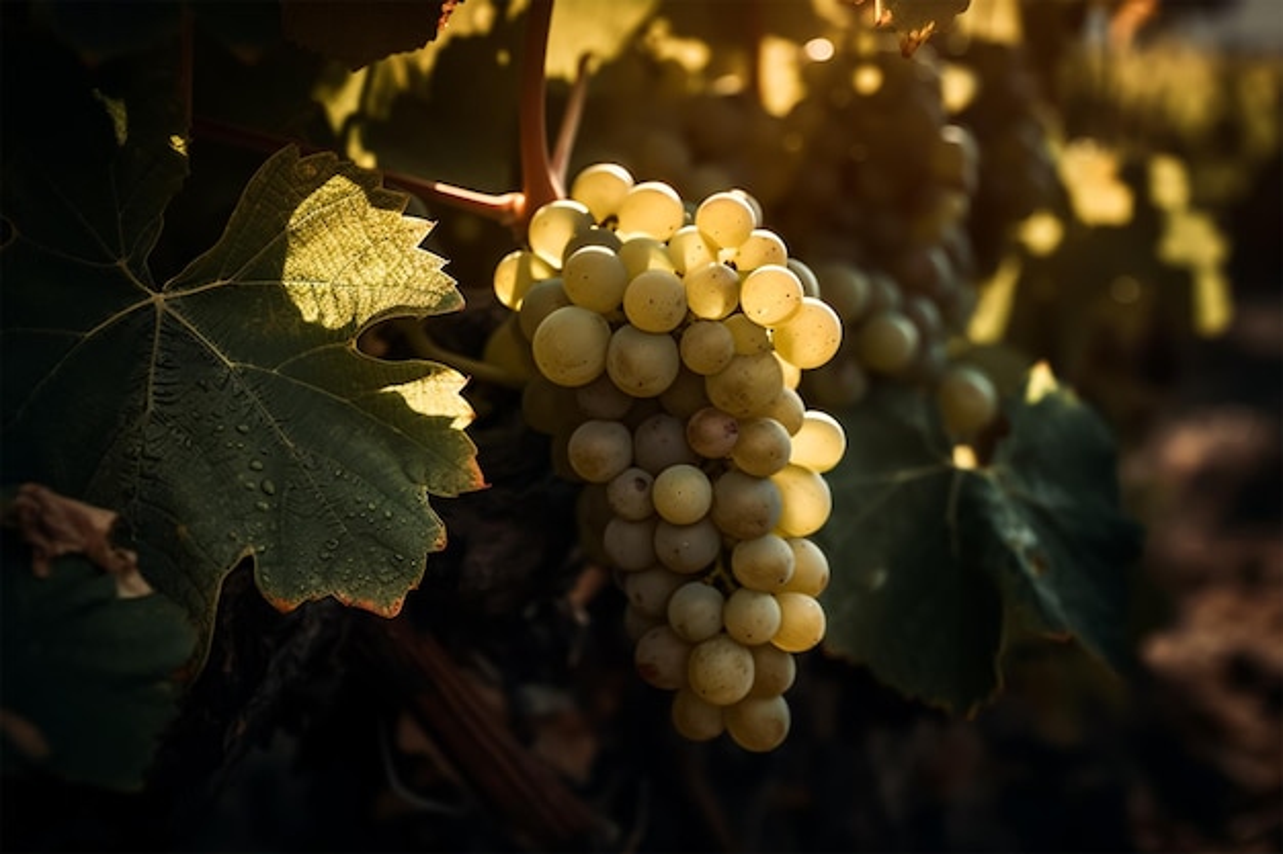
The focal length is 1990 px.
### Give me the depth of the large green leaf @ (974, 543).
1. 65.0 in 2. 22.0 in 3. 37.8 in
2

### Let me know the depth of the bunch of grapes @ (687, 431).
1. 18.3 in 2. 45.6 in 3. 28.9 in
1

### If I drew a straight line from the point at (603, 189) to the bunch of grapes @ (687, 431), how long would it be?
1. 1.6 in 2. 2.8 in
2

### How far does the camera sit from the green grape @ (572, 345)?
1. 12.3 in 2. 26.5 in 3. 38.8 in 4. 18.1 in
4

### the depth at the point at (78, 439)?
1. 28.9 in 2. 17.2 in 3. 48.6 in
2

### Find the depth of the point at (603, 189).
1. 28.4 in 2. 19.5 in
2

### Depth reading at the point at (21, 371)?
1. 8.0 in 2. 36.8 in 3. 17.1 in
3

